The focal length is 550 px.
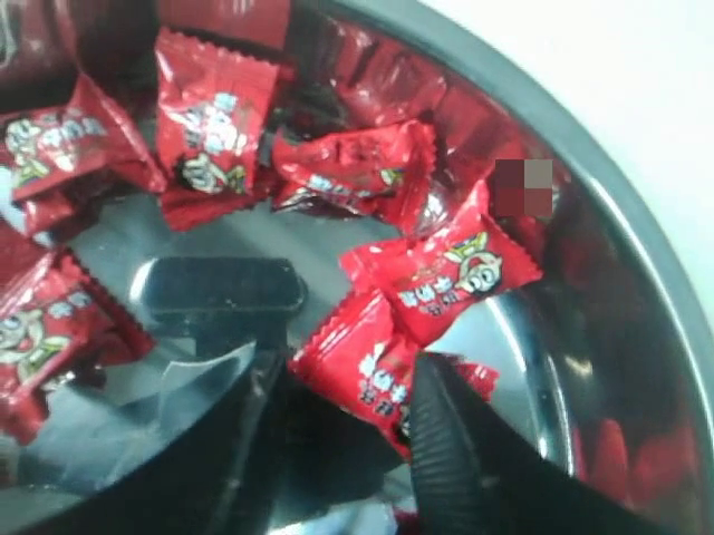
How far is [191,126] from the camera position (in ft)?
0.374

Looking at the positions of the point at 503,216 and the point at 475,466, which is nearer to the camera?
the point at 475,466

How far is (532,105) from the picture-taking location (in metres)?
0.115

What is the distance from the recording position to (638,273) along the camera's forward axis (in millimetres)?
116

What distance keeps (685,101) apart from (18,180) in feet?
0.569

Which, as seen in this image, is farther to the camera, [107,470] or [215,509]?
[107,470]

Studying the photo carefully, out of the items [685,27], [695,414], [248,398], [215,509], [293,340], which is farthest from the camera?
[685,27]

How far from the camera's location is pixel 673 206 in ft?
0.516

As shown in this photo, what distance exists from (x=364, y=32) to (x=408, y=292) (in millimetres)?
57

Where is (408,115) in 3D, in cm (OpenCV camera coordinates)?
(1.2, -3.0, 12.7)

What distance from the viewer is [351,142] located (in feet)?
0.404

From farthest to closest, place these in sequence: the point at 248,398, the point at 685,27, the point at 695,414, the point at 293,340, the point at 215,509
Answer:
the point at 685,27
the point at 293,340
the point at 695,414
the point at 248,398
the point at 215,509

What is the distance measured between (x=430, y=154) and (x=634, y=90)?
73mm

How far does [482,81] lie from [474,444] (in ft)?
0.235

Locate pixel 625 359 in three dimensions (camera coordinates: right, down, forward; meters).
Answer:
(0.060, 0.026, 0.124)

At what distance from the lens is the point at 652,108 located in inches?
6.23

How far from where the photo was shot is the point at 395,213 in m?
0.129

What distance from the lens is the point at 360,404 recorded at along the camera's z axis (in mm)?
115

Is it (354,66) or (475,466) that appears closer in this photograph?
(475,466)

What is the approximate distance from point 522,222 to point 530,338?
0.032m

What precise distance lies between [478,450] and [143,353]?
8.2 cm

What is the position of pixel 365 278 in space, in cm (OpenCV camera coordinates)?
(0.2, 0.8, 12.6)

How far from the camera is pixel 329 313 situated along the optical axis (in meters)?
0.136
